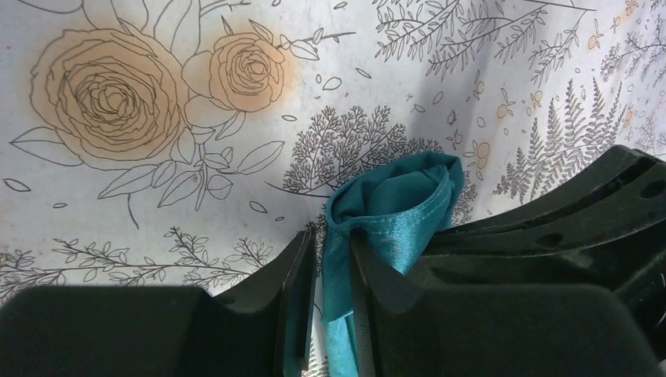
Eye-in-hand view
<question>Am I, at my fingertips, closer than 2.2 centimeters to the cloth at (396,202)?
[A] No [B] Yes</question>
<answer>A</answer>
